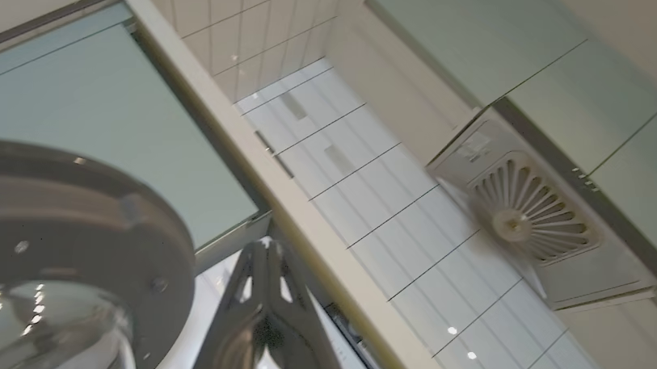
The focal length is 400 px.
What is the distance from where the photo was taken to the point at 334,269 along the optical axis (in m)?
0.606

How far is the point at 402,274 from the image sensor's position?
1.296 m

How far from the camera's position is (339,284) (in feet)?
2.002

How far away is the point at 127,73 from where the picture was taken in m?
0.703

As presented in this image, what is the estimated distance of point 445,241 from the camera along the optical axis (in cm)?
138.3

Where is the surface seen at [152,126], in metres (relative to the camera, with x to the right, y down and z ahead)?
(-0.311, -0.104, 0.669)

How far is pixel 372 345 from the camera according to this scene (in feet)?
2.016

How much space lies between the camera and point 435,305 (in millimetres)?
1288

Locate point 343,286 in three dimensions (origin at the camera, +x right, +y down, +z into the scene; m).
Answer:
(0.021, 0.154, 0.605)

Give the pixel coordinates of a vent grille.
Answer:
(529, 215)

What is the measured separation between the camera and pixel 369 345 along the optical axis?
0.620 m

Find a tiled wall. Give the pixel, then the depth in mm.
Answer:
(435,253), 1357 mm
